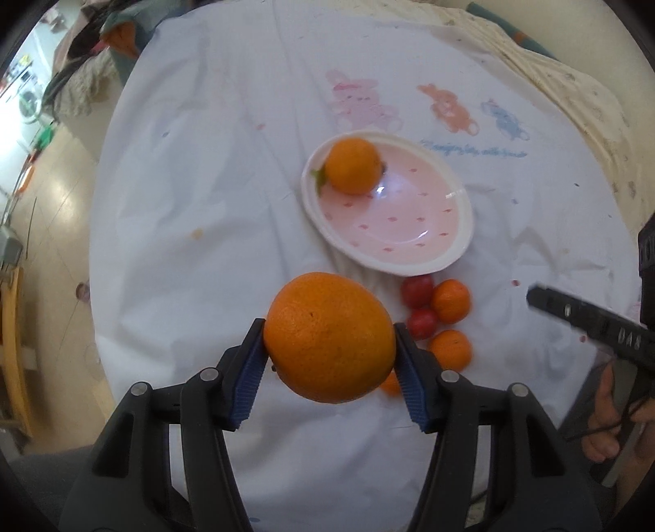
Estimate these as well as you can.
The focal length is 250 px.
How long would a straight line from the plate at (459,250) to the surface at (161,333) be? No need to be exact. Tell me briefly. I get 29 centimeters.
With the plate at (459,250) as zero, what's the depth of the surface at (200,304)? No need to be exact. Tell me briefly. Depth difference is -5 centimeters.
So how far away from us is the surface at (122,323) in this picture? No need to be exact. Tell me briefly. 17 centimeters, roughly.
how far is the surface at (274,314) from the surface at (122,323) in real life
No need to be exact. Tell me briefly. They're about 19 centimeters apart.
